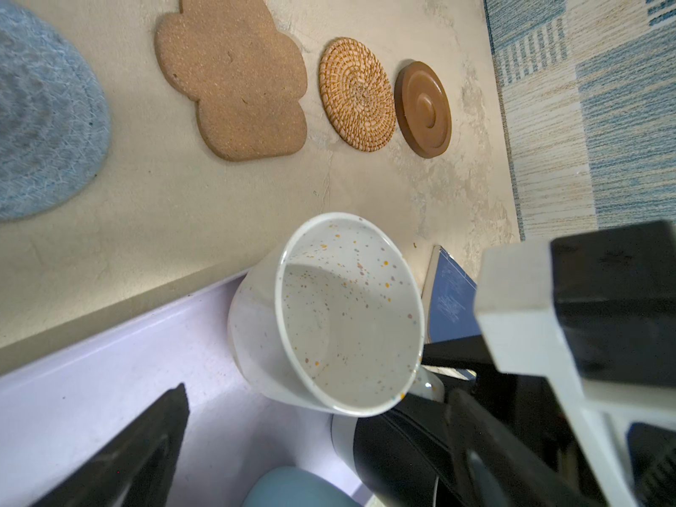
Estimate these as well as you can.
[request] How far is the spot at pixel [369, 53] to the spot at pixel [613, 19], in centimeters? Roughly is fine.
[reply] ~45 centimeters
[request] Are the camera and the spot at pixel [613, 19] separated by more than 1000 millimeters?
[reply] No
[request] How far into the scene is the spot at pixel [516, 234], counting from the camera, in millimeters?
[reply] ~561 millimeters
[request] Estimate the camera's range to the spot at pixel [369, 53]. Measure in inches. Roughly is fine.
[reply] ~12 inches
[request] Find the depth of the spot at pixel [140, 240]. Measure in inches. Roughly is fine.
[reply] ~6 inches
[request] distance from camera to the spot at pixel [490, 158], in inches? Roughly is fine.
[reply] ~20 inches
